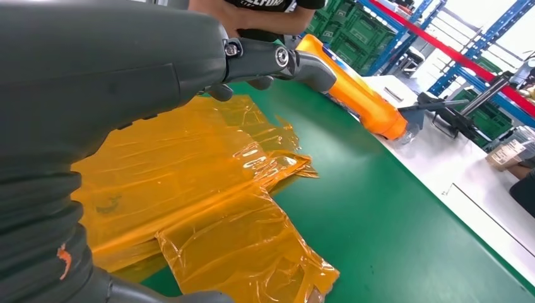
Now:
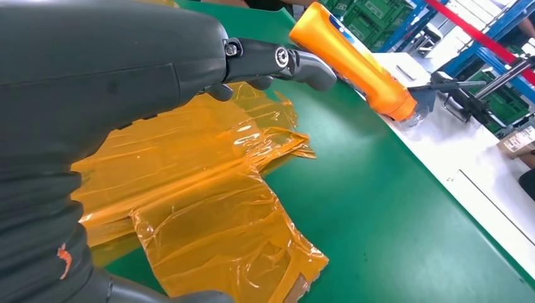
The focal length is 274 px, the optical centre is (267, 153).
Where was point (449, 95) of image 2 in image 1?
[436, 113]
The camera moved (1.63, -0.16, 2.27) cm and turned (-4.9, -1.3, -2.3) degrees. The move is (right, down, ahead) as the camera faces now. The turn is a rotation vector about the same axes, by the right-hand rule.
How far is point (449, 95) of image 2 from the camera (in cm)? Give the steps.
Match in image 1: (436, 113)
Lens distortion: small
With the camera's turn undone = (436, 113) rotated by (4.9, 1.3, 2.3) degrees = (449, 95)
Shift in x = 449 - 449 = 0 px, too small to triangulate
Depth by eye ≈ 87.0 cm
